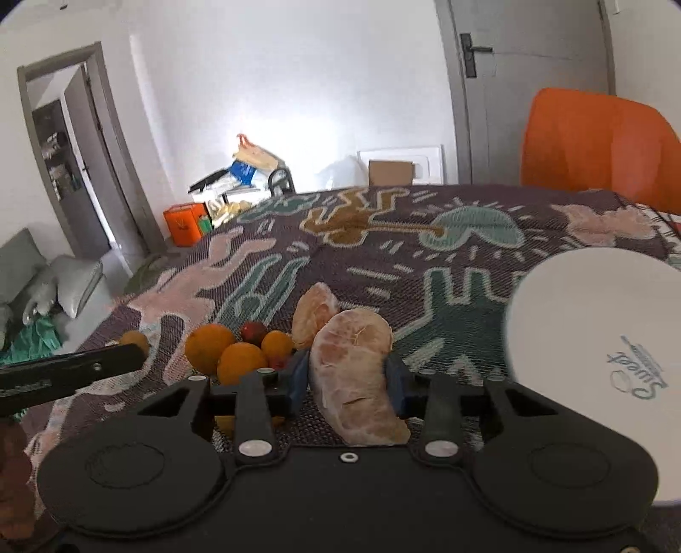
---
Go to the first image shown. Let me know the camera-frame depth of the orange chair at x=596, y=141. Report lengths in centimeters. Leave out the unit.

48.5

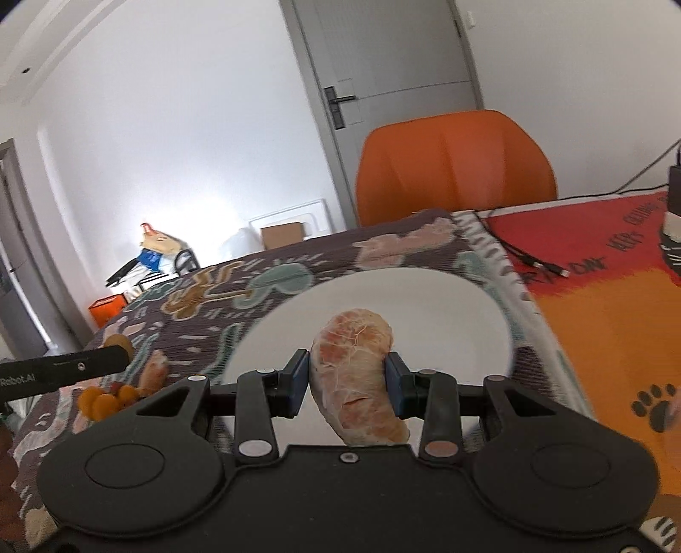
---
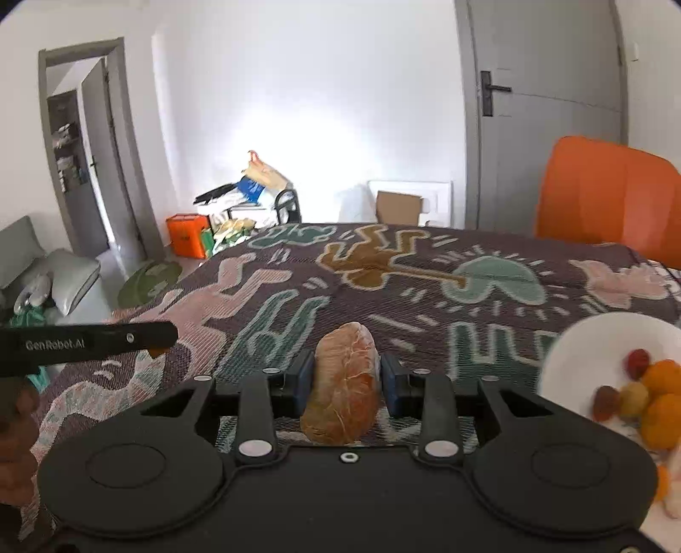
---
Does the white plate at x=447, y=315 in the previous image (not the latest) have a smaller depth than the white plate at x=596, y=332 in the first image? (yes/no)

No

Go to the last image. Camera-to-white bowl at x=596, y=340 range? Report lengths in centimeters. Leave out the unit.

18.4

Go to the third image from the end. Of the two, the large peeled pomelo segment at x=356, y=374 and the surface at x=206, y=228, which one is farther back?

surface at x=206, y=228

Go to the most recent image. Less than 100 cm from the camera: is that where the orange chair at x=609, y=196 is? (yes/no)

Yes

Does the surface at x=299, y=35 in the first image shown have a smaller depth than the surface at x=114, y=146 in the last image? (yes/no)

Yes

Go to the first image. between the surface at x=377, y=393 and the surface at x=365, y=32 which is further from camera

surface at x=365, y=32

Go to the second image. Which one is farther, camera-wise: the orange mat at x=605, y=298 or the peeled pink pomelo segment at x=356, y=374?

orange mat

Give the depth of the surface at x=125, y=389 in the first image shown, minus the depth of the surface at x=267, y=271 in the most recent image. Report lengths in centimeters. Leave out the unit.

-18.0

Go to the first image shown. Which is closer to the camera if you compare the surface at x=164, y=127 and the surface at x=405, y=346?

surface at x=405, y=346

